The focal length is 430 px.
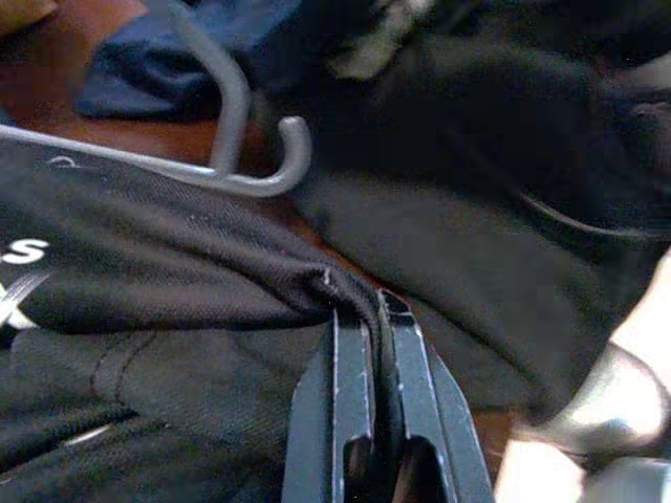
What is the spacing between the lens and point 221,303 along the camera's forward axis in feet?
0.326

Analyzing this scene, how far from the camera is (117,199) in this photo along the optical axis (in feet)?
0.351

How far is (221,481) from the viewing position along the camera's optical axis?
0.096m

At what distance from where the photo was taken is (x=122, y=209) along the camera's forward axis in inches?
4.18

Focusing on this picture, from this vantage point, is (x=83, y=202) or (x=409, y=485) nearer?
(x=409, y=485)

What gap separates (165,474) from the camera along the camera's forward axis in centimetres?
9.6

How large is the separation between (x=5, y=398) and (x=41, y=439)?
13mm

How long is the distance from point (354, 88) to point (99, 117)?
16.2cm

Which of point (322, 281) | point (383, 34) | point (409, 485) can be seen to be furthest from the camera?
point (383, 34)

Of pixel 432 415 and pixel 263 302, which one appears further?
pixel 263 302

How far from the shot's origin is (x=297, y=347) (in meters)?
0.099

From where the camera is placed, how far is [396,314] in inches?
3.30

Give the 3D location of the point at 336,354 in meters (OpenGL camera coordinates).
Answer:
(-0.001, -0.018, -0.074)

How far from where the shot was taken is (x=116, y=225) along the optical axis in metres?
0.106

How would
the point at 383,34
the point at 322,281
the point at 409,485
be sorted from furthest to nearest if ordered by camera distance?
the point at 383,34 → the point at 322,281 → the point at 409,485

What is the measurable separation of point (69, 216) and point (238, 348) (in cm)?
5.7

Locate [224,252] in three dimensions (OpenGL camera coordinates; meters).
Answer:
(-0.027, 0.000, -0.100)

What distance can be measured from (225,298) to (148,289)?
19 mm

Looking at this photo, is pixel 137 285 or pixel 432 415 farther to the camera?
pixel 137 285

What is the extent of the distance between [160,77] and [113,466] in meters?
0.216

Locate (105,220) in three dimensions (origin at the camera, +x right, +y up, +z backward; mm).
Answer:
(-59, 7, -107)

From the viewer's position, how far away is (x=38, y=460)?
9.9 centimetres
